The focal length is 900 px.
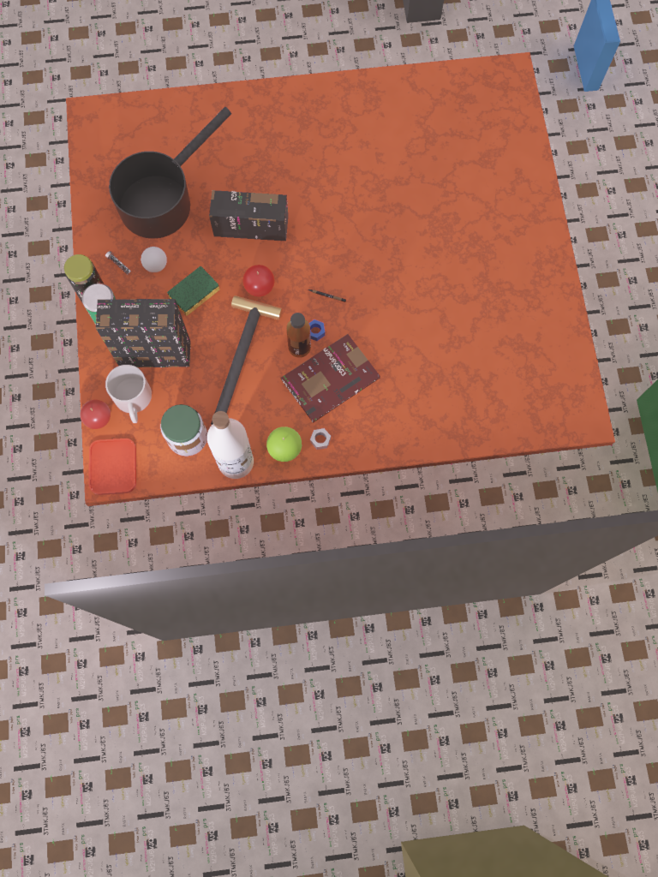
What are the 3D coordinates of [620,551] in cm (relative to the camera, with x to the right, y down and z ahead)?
(63.6, 24.6, 197.0)

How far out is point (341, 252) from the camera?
6.782ft

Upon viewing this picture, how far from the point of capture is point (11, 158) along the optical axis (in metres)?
3.194

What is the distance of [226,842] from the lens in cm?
257.3

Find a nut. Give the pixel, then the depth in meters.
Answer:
[319, 325], 2.001 meters

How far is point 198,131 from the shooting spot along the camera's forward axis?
2.154 m

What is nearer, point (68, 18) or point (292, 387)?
point (292, 387)

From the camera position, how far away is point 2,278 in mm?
3062

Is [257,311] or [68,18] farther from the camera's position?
[68,18]

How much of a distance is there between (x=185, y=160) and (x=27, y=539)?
4.485 ft

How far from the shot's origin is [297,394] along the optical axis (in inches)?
77.13

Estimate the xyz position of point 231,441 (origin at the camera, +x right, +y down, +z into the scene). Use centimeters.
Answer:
(-18.4, 0.6, 171.0)

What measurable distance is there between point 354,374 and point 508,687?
4.062 ft

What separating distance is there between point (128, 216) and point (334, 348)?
538 millimetres

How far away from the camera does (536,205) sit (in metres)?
2.104

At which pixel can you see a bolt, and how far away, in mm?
[117, 262], 2041 mm

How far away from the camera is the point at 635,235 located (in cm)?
312.2

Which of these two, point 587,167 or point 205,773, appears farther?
point 587,167

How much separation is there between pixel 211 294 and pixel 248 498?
3.205ft
